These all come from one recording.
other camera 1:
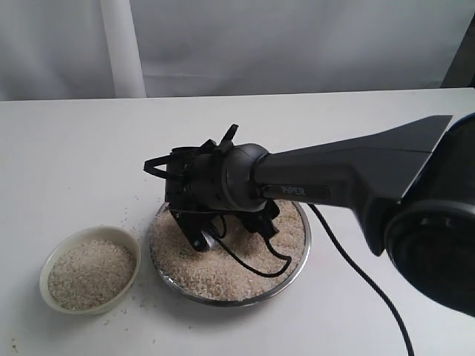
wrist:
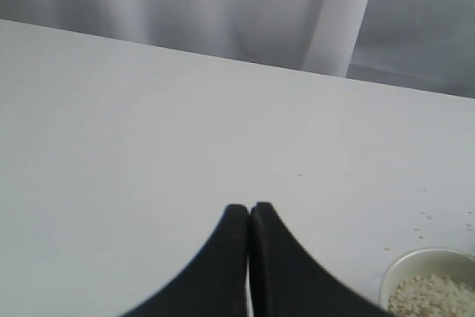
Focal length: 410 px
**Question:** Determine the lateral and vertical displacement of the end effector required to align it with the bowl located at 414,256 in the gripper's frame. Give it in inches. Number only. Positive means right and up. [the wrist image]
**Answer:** (4.6, -4.3)

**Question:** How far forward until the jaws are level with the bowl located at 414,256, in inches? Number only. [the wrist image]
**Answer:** 5.7

